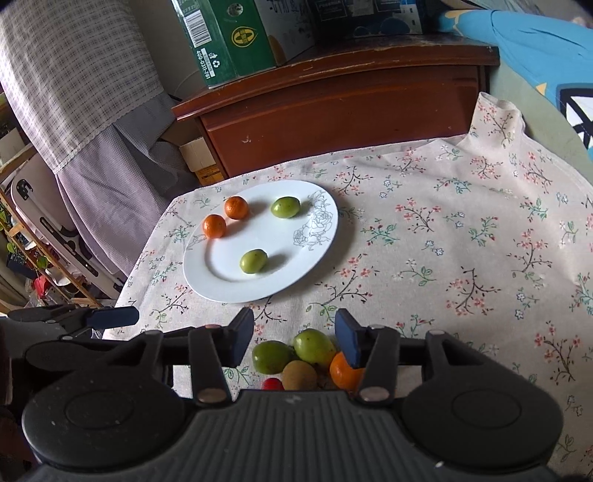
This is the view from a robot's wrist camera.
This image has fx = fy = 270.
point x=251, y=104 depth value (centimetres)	36.5
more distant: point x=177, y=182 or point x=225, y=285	point x=177, y=182
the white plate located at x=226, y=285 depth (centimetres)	30.0
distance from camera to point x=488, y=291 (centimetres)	20.5
